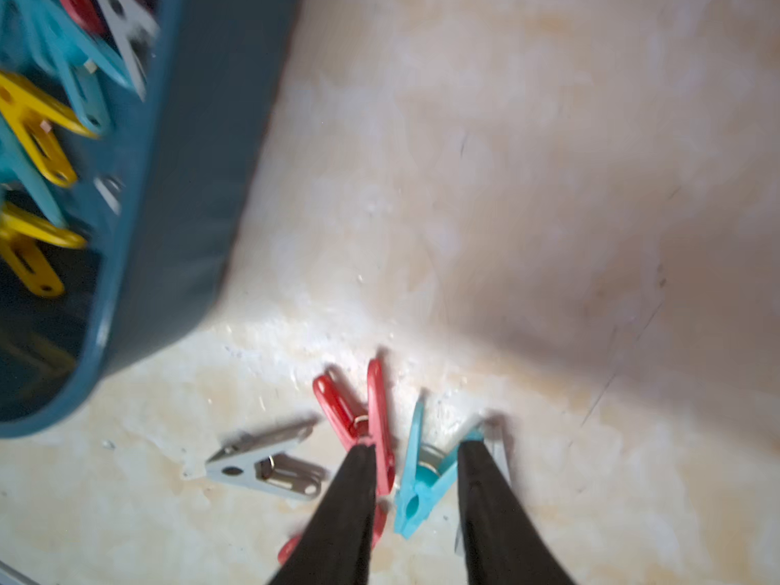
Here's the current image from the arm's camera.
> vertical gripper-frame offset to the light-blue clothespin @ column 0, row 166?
5.8 cm up.
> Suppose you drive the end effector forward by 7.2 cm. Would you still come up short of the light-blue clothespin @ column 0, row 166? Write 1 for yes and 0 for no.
1
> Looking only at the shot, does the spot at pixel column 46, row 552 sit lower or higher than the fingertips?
Lower.
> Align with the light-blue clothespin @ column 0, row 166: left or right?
Left.
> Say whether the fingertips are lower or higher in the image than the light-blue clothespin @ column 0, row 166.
Lower.
